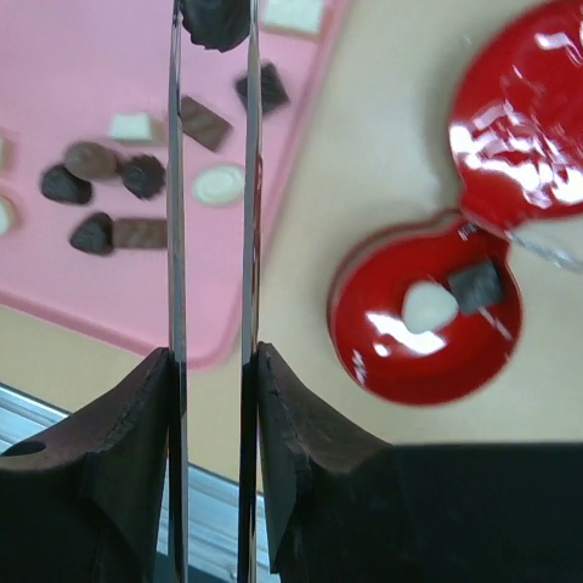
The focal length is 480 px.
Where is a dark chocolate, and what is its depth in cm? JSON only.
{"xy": [61, 187], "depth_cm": 30.7}
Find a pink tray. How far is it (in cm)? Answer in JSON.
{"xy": [57, 66], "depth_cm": 30.3}
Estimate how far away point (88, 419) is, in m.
0.090
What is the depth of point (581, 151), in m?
0.255
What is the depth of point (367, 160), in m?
0.295
